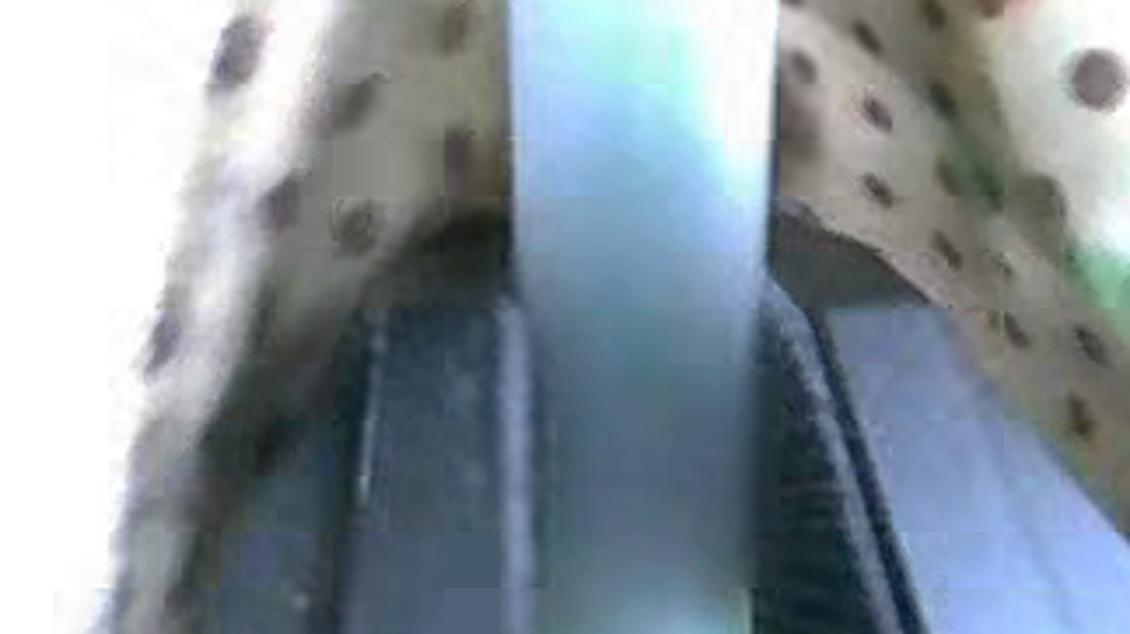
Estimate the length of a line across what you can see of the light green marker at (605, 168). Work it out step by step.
Real size: about 1.5 cm
Edges: (512, 168), (771, 168)
Size in pixels = 771 - 512 = 259 px
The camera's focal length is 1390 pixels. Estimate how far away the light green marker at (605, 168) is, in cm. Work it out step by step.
Distance from the camera = focal length * real size / size in pixels = 1390 * 1.5 / 259 = 8.1 cm
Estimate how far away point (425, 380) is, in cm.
7.1
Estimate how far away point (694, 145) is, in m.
0.08
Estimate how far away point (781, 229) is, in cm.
8.5
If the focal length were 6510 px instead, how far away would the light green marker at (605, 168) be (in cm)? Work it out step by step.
Distance from the camera = focal length * real size / size in pixels = 6510 * 1.5 / 259 = 37.7 cm
